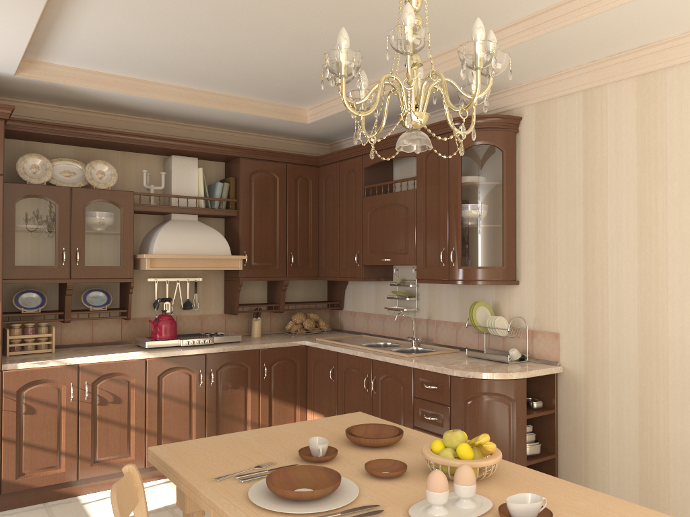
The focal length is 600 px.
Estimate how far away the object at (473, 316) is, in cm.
373.3
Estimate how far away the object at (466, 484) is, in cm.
154.4
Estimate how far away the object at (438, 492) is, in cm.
150.0
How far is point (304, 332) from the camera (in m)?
4.986
